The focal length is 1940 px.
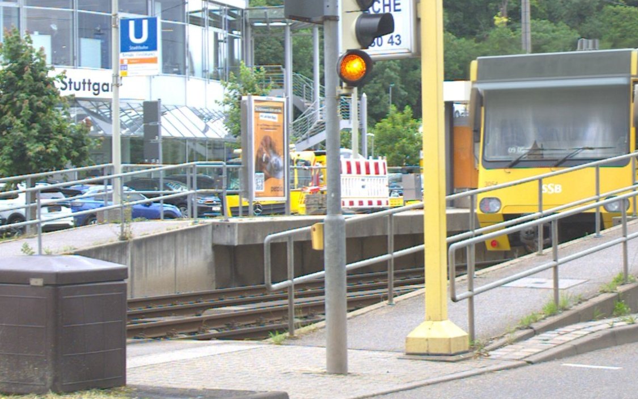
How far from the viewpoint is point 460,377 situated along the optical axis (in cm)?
1445

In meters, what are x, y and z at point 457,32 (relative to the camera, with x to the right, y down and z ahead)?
(1.12, -1.34, 15.71)

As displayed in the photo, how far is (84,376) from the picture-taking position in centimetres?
1179

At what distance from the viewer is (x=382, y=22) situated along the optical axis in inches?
556

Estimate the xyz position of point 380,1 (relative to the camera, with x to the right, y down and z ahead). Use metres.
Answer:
(0.45, -1.44, 14.27)

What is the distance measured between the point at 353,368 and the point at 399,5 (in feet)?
10.5

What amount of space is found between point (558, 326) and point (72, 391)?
6718 millimetres

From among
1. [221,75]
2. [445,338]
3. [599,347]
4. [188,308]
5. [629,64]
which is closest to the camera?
[445,338]

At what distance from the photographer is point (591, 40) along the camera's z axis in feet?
96.0

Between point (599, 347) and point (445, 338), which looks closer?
point (445, 338)

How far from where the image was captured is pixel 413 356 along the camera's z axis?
15.8 meters

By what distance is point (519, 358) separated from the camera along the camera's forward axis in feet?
51.9

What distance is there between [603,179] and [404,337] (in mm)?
12148

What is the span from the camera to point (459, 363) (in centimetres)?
1537

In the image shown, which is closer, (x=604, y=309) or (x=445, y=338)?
(x=445, y=338)

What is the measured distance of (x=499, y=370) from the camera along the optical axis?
14.9 meters

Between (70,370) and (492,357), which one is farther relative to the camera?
(492,357)

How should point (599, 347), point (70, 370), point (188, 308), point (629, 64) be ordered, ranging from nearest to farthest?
point (70, 370) < point (599, 347) < point (188, 308) < point (629, 64)

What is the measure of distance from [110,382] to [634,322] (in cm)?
788

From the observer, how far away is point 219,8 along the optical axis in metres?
77.4

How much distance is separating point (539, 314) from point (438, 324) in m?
2.89

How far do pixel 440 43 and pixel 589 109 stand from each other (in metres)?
13.6

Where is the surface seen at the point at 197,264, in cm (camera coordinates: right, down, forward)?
(-181, 96, 2883)
